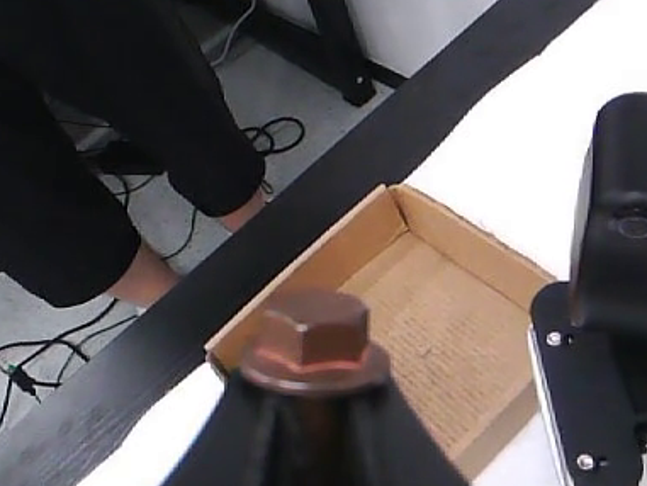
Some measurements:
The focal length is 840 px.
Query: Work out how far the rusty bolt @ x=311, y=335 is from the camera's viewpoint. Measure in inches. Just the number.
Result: 4.1
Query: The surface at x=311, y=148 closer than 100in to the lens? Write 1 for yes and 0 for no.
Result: 1
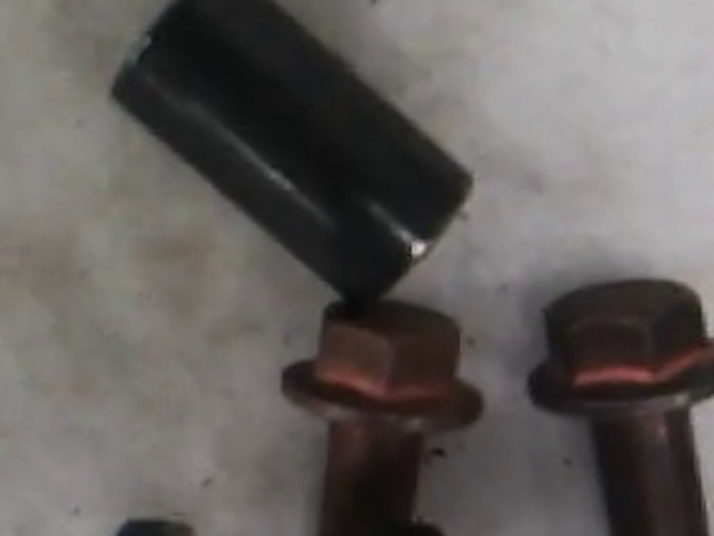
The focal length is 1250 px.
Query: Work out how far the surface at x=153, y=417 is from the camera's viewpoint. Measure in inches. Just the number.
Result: 5.4
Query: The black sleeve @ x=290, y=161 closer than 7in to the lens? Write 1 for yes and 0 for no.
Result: 1
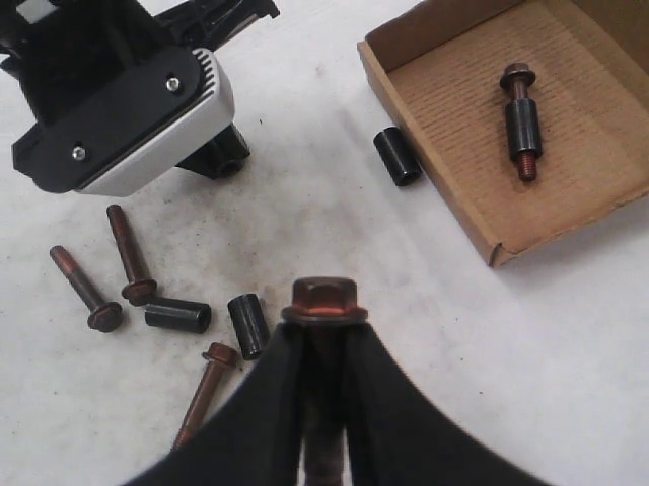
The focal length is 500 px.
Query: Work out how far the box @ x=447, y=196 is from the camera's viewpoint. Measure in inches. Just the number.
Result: 11.1
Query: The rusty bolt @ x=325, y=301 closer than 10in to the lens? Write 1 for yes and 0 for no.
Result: 1
